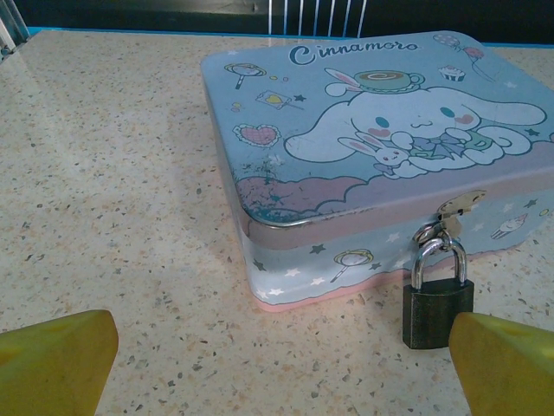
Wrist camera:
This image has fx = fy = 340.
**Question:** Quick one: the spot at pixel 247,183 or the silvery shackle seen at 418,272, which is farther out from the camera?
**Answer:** silvery shackle seen at 418,272

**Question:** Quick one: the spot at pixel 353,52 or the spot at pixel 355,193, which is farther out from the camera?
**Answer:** spot at pixel 353,52

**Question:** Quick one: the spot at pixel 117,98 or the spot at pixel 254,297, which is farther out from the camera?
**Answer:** spot at pixel 117,98

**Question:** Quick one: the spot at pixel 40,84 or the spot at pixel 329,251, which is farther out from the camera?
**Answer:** spot at pixel 40,84

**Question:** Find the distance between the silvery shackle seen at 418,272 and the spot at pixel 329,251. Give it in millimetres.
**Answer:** 45

